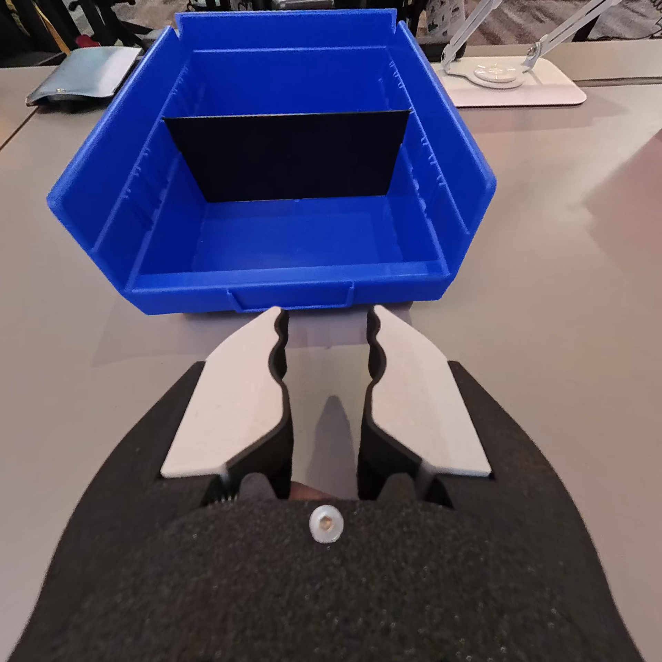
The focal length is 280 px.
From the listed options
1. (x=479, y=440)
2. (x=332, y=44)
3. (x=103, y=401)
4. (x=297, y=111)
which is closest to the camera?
(x=479, y=440)

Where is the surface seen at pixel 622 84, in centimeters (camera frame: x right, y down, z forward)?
(43.9, -37.0, 41.8)

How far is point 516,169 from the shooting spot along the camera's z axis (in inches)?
12.29

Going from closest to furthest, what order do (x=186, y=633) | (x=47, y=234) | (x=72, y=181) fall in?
(x=186, y=633) → (x=72, y=181) → (x=47, y=234)

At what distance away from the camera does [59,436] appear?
0.175 m

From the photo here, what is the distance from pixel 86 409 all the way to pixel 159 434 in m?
0.167

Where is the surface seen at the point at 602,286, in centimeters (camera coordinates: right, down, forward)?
(22.5, -3.7, 23.0)

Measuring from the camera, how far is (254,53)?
28.4 centimetres

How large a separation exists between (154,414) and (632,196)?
0.449m

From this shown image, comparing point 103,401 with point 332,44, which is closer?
point 103,401

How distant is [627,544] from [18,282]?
1.499ft

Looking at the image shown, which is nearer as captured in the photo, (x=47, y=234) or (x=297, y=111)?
(x=47, y=234)

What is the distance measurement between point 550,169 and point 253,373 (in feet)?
1.318

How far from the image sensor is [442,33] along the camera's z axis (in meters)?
1.733

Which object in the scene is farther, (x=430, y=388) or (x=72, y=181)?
(x=72, y=181)

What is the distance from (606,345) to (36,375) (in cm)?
40.9

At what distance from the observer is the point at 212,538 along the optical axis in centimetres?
4.7

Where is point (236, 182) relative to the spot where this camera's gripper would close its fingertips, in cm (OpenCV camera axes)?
(-8.8, -13.1, 12.1)

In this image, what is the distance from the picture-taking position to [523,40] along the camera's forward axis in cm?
232.5

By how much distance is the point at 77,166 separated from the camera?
0.141 metres

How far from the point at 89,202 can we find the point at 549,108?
54.2 cm

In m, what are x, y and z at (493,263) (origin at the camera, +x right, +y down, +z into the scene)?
(0.143, -0.059, 0.243)

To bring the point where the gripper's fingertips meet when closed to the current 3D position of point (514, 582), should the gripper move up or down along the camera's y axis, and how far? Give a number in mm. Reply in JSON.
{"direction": "down", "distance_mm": 48}

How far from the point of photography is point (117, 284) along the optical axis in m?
0.161

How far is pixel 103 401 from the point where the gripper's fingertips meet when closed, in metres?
0.166

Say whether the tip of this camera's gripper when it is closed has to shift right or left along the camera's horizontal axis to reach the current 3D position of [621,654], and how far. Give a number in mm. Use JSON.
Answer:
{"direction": "right", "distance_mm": 42}

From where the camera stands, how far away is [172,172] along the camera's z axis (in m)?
0.225
